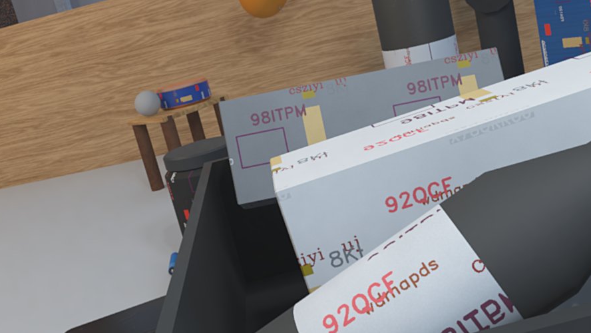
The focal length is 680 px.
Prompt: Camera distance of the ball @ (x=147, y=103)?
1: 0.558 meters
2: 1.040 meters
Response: 2: 1.040 meters

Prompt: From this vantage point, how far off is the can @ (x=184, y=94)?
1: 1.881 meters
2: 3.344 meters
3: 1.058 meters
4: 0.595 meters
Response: 3: 1.058 meters

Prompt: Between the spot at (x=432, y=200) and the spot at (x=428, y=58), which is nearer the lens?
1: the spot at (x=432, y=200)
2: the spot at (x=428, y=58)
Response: 1: the spot at (x=432, y=200)

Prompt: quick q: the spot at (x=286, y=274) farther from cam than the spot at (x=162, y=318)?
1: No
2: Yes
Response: 2: Yes

